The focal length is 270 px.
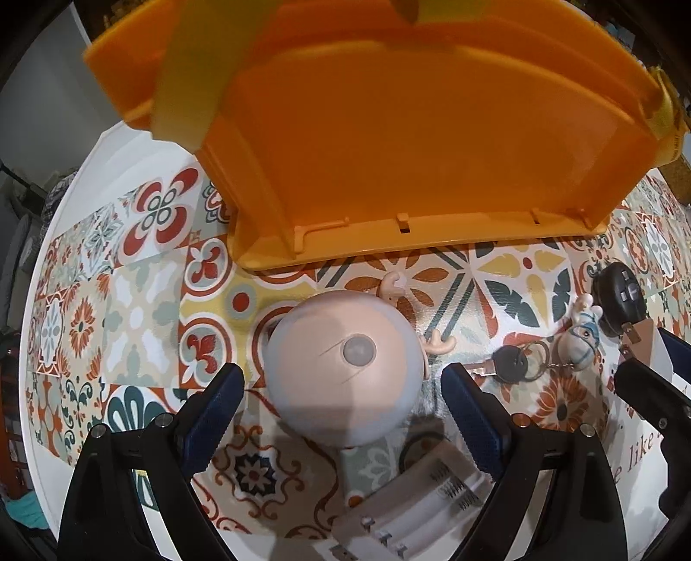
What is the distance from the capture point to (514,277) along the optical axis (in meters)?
0.140

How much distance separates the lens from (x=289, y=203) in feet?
0.377

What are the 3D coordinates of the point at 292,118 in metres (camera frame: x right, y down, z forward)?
(-0.015, -0.053, 0.067)

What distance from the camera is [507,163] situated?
0.094m

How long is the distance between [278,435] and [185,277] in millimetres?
117

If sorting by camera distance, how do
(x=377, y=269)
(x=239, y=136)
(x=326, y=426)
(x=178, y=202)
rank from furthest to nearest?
1. (x=178, y=202)
2. (x=377, y=269)
3. (x=326, y=426)
4. (x=239, y=136)

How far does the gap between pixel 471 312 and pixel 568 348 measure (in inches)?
2.55

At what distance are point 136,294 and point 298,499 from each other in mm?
177

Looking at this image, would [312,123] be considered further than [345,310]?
No

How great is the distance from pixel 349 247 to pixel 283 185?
0.160ft

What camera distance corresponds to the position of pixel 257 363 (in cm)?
13.4

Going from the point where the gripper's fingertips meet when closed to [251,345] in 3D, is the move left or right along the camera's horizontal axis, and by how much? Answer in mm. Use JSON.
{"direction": "left", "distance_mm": 49}

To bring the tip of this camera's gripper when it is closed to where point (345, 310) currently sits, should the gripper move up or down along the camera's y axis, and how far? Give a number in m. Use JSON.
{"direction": "up", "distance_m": 0.028}

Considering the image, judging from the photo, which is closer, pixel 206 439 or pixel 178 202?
pixel 206 439

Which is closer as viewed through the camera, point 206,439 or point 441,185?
point 206,439

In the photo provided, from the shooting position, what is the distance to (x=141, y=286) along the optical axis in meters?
0.158

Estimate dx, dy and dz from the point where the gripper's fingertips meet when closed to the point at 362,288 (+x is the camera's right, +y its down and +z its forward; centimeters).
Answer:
(1.1, -3.8, 1.4)

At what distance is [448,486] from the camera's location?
9.7 cm

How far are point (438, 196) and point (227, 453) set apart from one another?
0.581 ft

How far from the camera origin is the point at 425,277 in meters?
0.144

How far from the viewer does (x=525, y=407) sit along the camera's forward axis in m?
0.113

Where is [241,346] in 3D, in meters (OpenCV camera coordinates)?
(-0.056, 0.029, 0.138)

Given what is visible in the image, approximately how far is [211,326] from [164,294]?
0.166 ft

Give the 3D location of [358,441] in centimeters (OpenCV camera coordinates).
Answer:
(0.7, 6.2, 9.9)

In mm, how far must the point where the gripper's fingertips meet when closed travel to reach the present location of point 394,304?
42

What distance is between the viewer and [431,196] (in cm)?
12.2

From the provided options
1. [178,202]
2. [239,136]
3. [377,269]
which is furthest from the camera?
[178,202]
